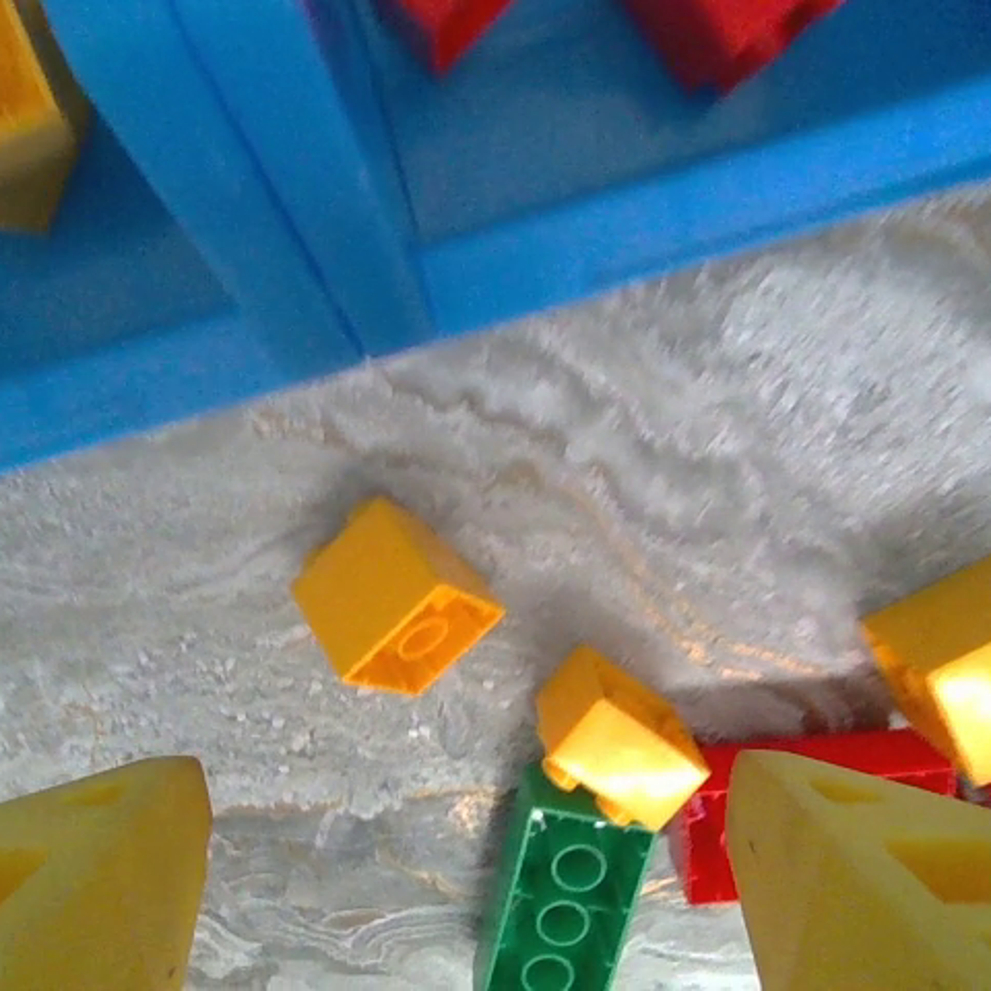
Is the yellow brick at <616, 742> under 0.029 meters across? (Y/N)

N

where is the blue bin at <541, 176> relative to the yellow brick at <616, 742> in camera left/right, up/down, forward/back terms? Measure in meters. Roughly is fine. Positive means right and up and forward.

-0.02, 0.12, 0.00

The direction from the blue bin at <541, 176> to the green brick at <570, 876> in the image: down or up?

down

